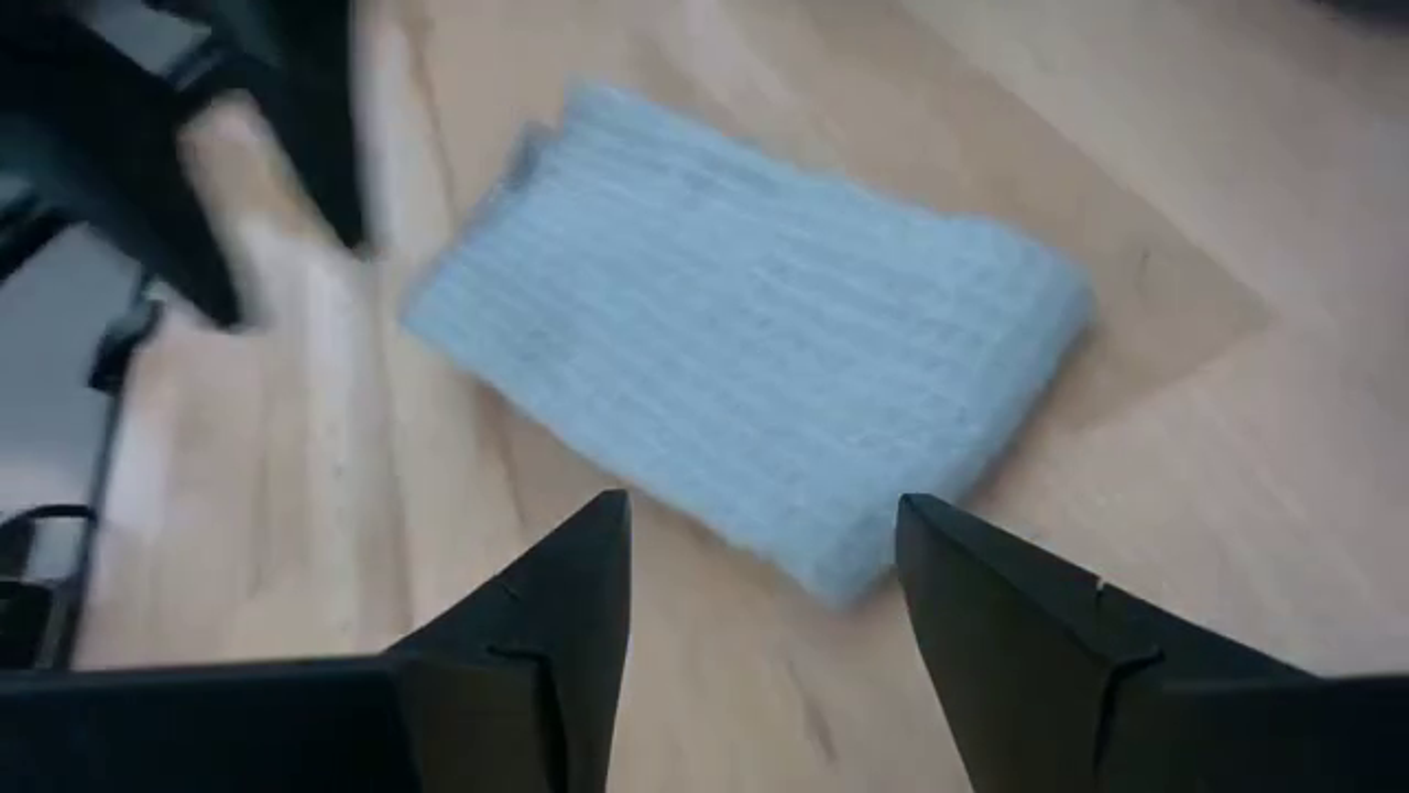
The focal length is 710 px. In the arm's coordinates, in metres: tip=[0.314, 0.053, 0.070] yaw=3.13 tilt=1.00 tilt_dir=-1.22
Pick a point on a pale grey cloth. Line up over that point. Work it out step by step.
Pale grey cloth: at (780, 338)
Spot straight below the gripper: (904, 618)
Gap right in the image ≈ -0.018 m
Gap up in the image ≈ 0.073 m
Image right, in the arm's axes = (cos(yaw), sin(yaw)) = (cos(3.13), sin(3.13)) = (-1.000, 0.012)
Image up, in the arm's axes = (-sin(yaw), cos(yaw)) = (-0.012, -1.000)
Move = gap right × image right + gap up × image up = -0.018 × (-1.000, 0.012) + 0.073 × (-0.012, -1.000) = (0.017, -0.073) m
Target = tip + move = (0.314, 0.053) + (0.017, -0.073) = (0.331, -0.020) m
Length of the move = √(0.017² + (-0.073)²) = 0.075 m
Already lined up (within 0.02 m)? 0.075 ≥ 0.02, so no
